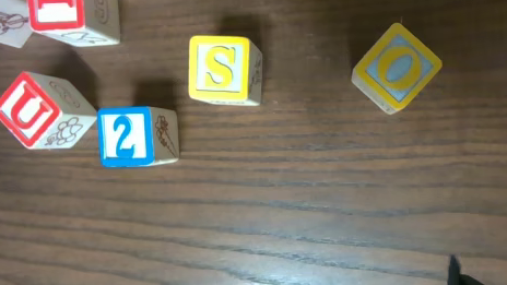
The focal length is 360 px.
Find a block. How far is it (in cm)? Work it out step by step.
Position in the image: (224, 56)
Opposite edges: (225, 36), (225, 104)
Span in pixels = 104 - 36 = 68 px
Real span ~ 3.2 cm
Distance = focal length * real span / span in pixels = 360 * 3.2 / 68 = 16.9 cm
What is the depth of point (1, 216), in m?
0.229
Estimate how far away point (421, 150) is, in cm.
19.5
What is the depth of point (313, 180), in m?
0.203
